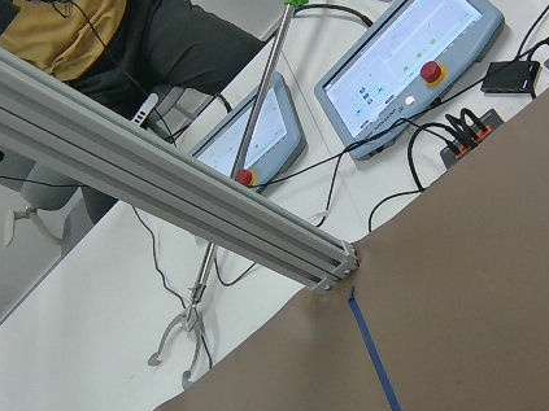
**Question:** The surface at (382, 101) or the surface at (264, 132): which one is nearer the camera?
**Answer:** surface at (382, 101)

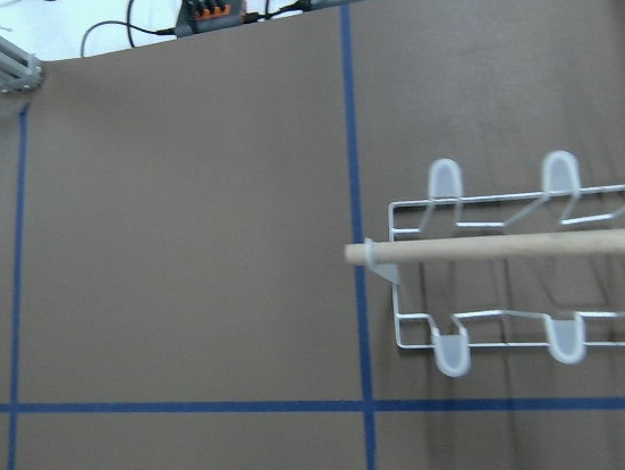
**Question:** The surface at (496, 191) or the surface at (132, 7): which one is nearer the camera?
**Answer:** surface at (496, 191)

